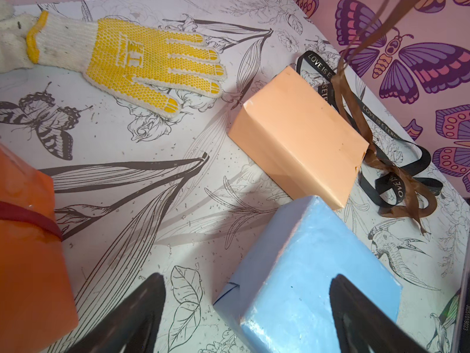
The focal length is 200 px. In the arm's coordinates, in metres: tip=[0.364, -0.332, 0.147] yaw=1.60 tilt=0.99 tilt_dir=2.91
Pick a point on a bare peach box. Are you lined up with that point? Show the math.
Bare peach box: at (296, 134)
Spot straight below the gripper: (202, 283)
Gap right in the image ≈ 0.091 m
Gap up in the image ≈ 0.155 m
Image right, in the arm's axes = (cos(yaw), sin(yaw)) = (cos(1.60), sin(1.60)) = (-0.029, 1.000)
Image up, in the arm's axes = (-sin(yaw), cos(yaw)) = (-1.000, -0.029)
Move = gap right · image right + gap up · image up = 0.091 · (-0.029, 1.000) + 0.155 · (-1.000, -0.029) = (-0.158, 0.087) m
Goal = tip + move = (0.364, -0.332) + (-0.158, 0.087) = (0.206, -0.245) m
Length of the move = √((-0.158)² + 0.087²) = 0.180 m
Lined up (within 0.02 m)? 0.180 ≥ 0.02, so no
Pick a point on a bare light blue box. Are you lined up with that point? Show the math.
Bare light blue box: at (310, 274)
Spot straight below the gripper: (202, 283)
Gap right in the image ≈ 0.077 m
Gap up in the image ≈ 0.006 m
Image right, in the arm's axes = (cos(yaw), sin(yaw)) = (cos(1.60), sin(1.60)) = (-0.029, 1.000)
Image up, in the arm's axes = (-sin(yaw), cos(yaw)) = (-1.000, -0.029)
Move = gap right · image right + gap up · image up = 0.077 · (-0.029, 1.000) + 0.006 · (-1.000, -0.029) = (-0.008, 0.077) m
Goal = tip + move = (0.364, -0.332) + (-0.008, 0.077) = (0.356, -0.255) m
Length of the move = √((-0.008)² + 0.077²) = 0.077 m
Lined up (within 0.02 m)? 0.077 ≥ 0.02, so no
